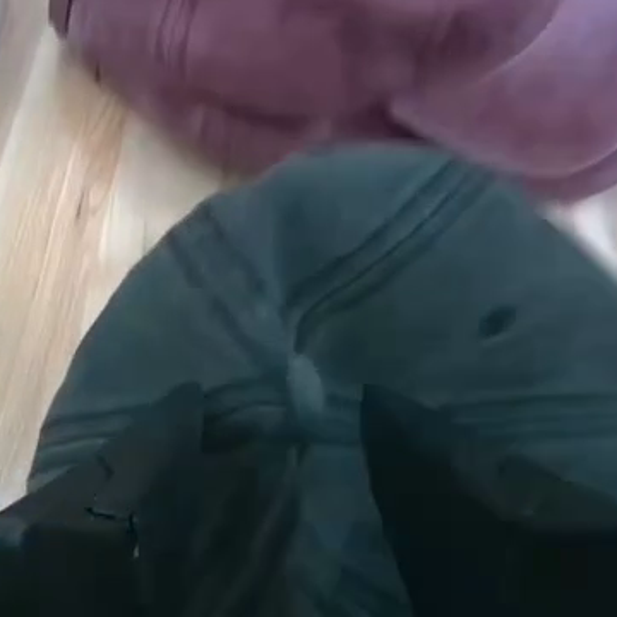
Where along the depth axis is the top button @ (304, 386), counting from the camera, in meters?
=> 0.12 metres
